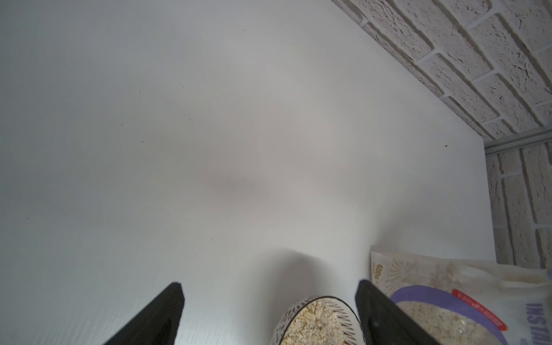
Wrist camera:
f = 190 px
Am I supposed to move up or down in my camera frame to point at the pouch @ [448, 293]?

down

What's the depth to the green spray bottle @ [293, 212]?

I can't answer that: there isn't a green spray bottle in the photo.

